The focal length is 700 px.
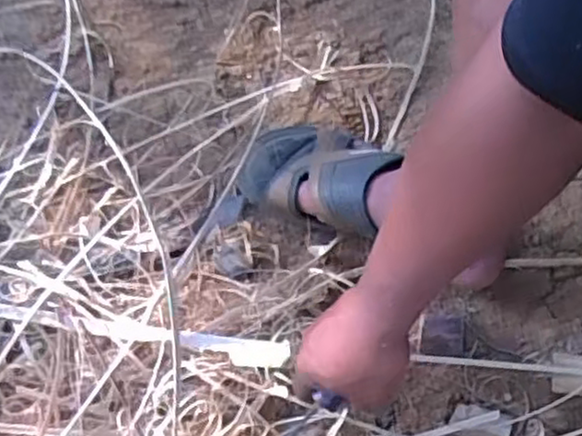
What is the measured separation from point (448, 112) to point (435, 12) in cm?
45.6

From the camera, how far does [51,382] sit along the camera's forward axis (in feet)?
2.206

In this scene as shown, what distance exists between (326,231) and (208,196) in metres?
0.129

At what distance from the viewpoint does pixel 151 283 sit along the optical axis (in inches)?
27.48

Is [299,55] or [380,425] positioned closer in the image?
[380,425]

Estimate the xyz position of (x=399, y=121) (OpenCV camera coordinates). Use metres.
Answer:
(0.119, -0.105, 0.754)

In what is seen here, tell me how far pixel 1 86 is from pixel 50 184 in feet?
0.524

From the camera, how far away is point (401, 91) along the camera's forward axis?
2.509 feet

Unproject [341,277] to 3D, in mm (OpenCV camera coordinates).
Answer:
(51, 59, 687)

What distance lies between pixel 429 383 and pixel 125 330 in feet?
0.940

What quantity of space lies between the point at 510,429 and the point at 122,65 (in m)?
0.566

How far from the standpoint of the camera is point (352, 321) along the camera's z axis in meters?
0.521

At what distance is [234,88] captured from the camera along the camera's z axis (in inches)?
31.09

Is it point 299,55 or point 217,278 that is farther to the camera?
point 299,55

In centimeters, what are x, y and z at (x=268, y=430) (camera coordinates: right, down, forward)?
(-1.8, 19.3, 64.1)

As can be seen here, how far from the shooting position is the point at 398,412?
658 mm

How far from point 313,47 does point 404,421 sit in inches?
16.36

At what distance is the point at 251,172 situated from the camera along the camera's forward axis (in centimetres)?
74.0

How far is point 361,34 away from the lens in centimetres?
79.6

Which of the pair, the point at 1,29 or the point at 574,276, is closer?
the point at 574,276

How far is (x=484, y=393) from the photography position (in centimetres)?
65.3
